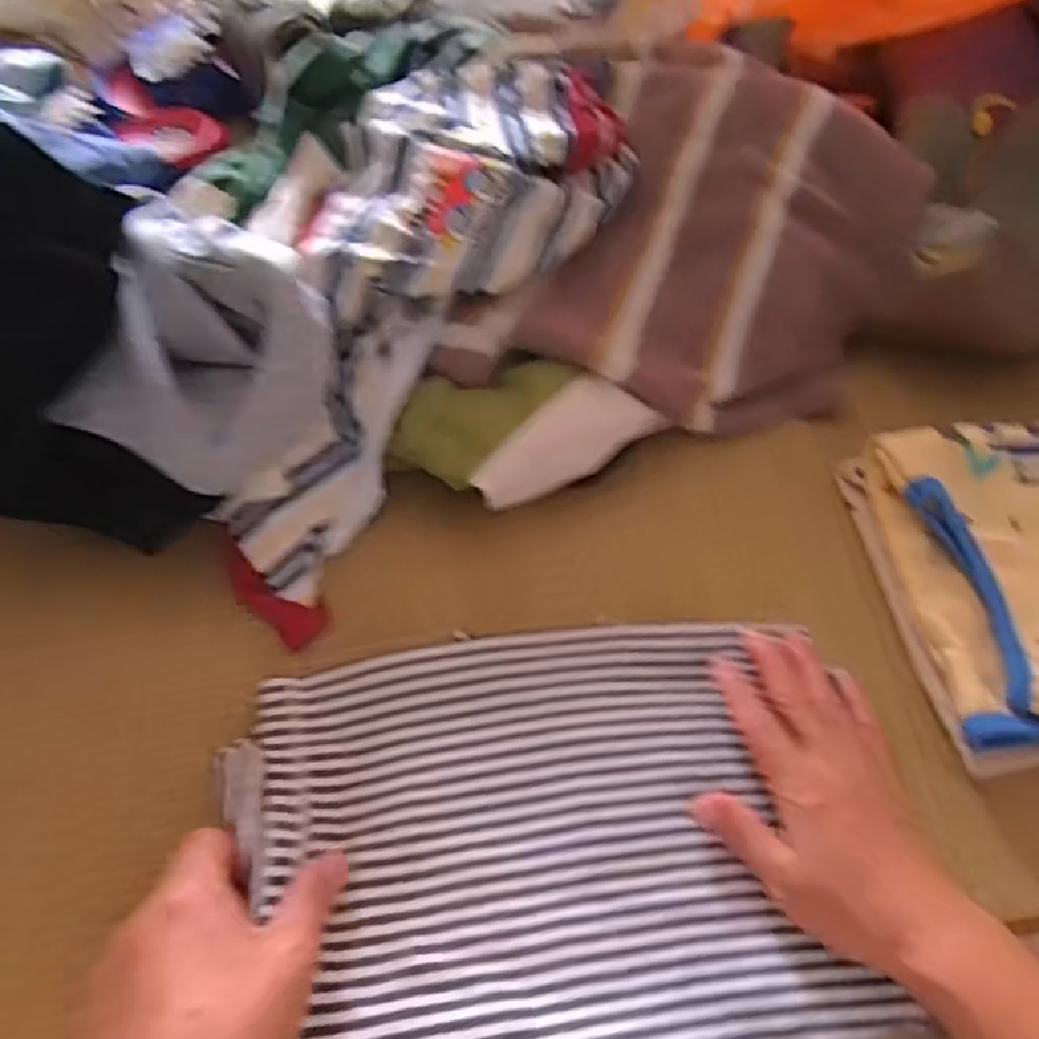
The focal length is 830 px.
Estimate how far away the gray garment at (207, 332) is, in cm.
46.5
